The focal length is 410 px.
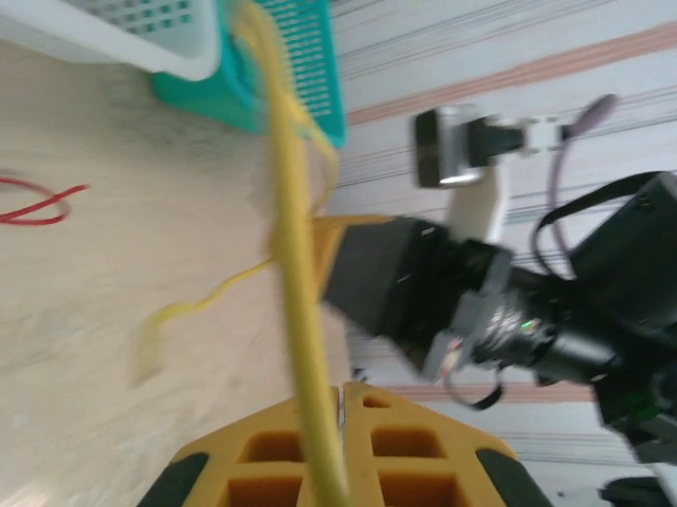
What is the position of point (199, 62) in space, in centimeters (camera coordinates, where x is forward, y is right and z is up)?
(28.0, -9.2, 12.9)

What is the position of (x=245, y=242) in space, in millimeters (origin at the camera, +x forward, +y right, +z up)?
(486, -104, 10)

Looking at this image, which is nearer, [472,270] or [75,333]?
[472,270]

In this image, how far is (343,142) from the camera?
522 millimetres

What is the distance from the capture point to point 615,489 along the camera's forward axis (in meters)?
0.403

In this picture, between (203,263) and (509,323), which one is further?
(203,263)

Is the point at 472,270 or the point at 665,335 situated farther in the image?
the point at 665,335

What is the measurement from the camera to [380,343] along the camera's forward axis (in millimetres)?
784

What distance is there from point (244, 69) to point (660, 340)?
50.4 cm

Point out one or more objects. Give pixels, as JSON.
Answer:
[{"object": "yellow cable", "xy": [291, 243]}]

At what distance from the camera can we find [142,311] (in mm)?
338

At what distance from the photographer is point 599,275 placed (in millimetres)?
199

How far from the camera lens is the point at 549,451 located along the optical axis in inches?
27.39

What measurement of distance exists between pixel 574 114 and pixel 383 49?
33.9 cm

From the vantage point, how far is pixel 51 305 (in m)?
0.271

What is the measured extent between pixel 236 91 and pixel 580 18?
1.950 ft

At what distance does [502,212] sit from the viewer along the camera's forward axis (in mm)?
201

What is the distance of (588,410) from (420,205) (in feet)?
1.433
